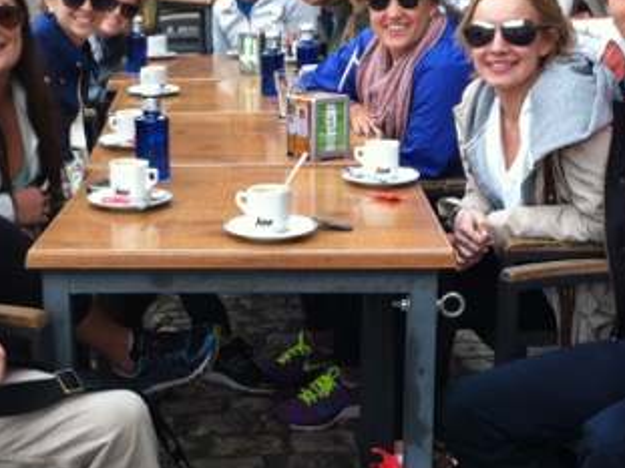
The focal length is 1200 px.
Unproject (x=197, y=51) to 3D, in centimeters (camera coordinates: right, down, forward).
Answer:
(-86, -137, 891)

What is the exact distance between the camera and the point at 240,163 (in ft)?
11.4

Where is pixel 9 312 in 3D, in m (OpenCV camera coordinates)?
(-0.66, 0.17, 2.59)

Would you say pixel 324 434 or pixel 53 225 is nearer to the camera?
pixel 53 225

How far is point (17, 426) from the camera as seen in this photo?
7.95ft

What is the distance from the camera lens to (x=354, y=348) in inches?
160

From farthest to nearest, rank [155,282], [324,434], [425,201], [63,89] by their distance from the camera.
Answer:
[63,89] → [324,434] → [425,201] → [155,282]

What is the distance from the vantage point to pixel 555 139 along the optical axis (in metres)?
2.90

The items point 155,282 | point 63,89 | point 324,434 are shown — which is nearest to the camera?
point 155,282

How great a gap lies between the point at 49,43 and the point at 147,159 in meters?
1.61

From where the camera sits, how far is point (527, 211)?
3.06 m

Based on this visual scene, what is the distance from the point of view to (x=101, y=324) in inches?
147

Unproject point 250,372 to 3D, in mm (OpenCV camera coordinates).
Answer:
(-218, 483, 4194)

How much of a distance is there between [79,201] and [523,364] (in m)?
1.15

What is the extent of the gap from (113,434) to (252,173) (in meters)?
1.12

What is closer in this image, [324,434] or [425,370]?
[425,370]

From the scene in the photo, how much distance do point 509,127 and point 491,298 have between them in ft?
1.61

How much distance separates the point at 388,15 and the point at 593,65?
1.12m

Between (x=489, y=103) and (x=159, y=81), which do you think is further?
(x=159, y=81)

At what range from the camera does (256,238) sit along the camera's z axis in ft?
8.41

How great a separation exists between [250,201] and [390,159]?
70 cm

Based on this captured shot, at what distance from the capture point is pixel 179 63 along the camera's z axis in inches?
245

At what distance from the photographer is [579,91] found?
2881 millimetres
